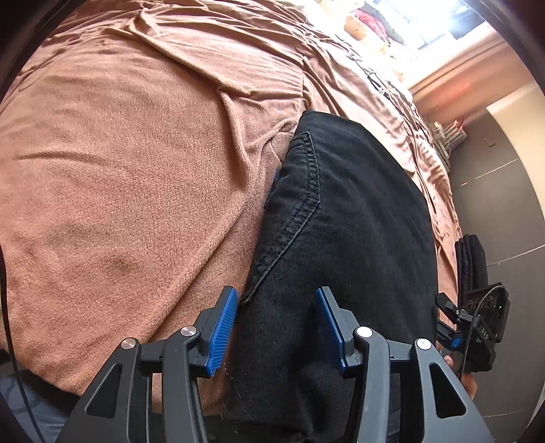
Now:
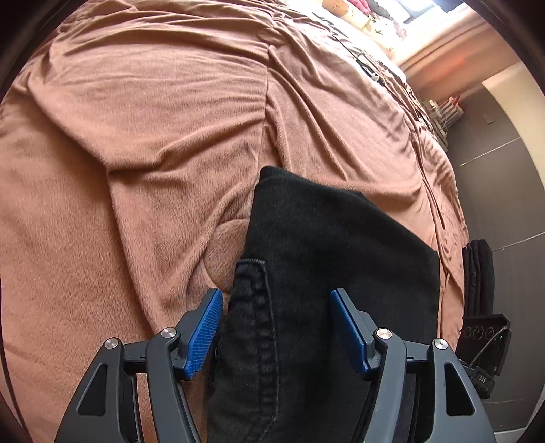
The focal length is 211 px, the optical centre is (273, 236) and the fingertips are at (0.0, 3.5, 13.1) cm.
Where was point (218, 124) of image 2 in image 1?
[277, 90]
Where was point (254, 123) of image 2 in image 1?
[297, 96]
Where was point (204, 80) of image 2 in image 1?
[265, 67]
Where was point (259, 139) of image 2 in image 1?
[300, 104]
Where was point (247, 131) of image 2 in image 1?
[293, 99]
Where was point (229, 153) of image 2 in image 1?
[284, 104]
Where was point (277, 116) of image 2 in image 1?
[311, 96]
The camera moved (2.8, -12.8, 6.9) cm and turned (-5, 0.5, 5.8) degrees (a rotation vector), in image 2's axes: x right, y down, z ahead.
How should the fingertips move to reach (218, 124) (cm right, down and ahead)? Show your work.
Match in image 1: (277, 90)
Lens distortion: too large to triangulate
Estimated depth: about 15.4 cm
Right of the camera: about -4.6 cm
Down from the camera: about -9.3 cm
Offset = (right, down, depth) - fingertips = (-4.6, -9.3, 15.4) - (0.0, 3.5, 13.1) = (-4.6, -12.8, 2.3) cm
Would the fingertips close on that exact spot? no
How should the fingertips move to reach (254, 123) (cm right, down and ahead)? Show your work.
Match in image 1: (297, 96)
Lens distortion: too large to triangulate
Estimated depth: about 17.7 cm
Right of the camera: about -1.8 cm
Down from the camera: about -10.5 cm
Offset = (right, down, depth) - fingertips = (-1.8, -10.5, 17.7) - (0.0, 3.5, 13.1) = (-1.8, -14.0, 4.6) cm
Would the fingertips close on that exact spot? no
